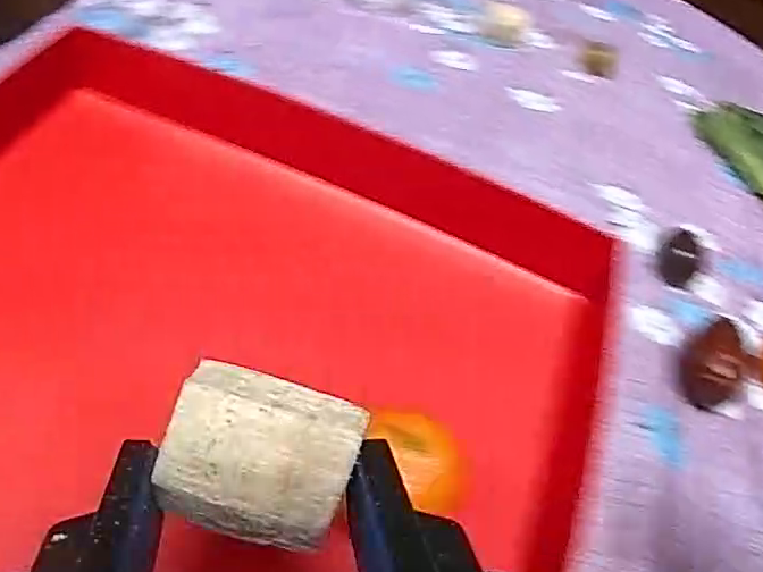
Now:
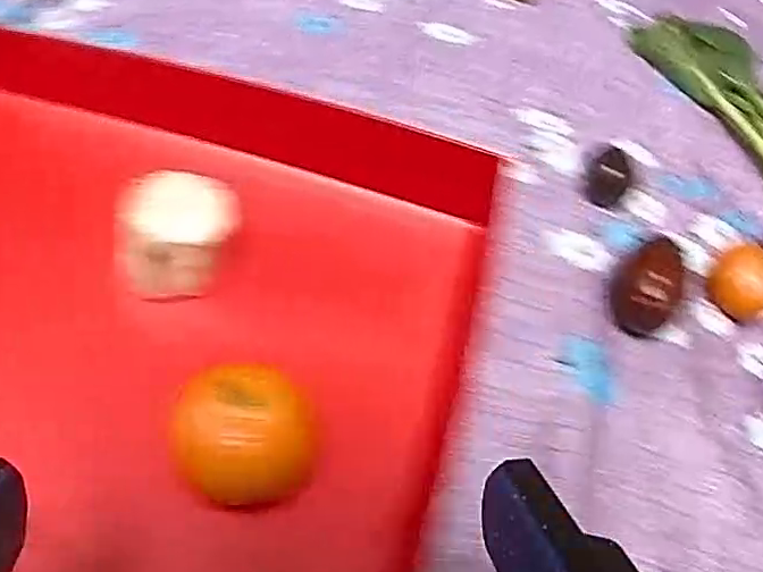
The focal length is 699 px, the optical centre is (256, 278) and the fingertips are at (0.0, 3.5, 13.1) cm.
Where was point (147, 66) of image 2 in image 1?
[270, 100]
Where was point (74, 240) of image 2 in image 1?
[194, 262]
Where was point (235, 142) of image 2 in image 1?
[354, 186]
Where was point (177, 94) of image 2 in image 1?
[300, 132]
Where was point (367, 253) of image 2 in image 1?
[479, 310]
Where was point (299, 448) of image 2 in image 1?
[448, 493]
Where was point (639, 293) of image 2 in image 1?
[708, 371]
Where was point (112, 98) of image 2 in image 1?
[234, 126]
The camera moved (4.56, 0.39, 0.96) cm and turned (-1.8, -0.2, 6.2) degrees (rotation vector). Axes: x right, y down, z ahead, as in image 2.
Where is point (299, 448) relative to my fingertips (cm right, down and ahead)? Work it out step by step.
Same point in image 1: (448, 493)
Lens distortion: noticeable, but triangulation still works here
Without the rotation = (448, 493) rotated by (1.8, 0.2, -6.2) degrees = (470, 448)
Shift in x = 470 - 299 = 171 px
Pixels from centre = 470 - 256 = 214 px
Depth = (focal length * move right - pixels from centre * move ahead) / shift = (699 * 4.56 - 214 * 0.96) / 171 = (3187.44 - 205.44) / 171 = 2982 / 171 = 17.4 cm
Right of the camera = (x - centre x) * depth / focal length = (299 - 256) * 17.4 / 699 = 1.1 cm
Down from the camera = (y - centre y) * depth / focal length = (448 - 278) * 17.4 / 699 = 4.2 cm
From the fingertips = (right, down, depth) - fingertips = (1.1, 4.2, 17.4) - (0.0, 3.5, 13.1) = (1.1, 0.7, 4.3) cm
Would the fingertips close on that exact spot? no
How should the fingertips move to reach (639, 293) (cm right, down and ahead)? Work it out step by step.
Same point in image 1: (708, 371)
Lens distortion: too large to triangulate
Depth by eye ~ 22.6 cm
Right of the camera ~ 13.9 cm
Down from the camera ~ 0.6 cm
From the fingertips = (right, down, depth) - fingertips = (13.9, 0.6, 22.6) - (0.0, 3.5, 13.1) = (13.9, -2.9, 9.5) cm
Would the fingertips close on that exact spot? no
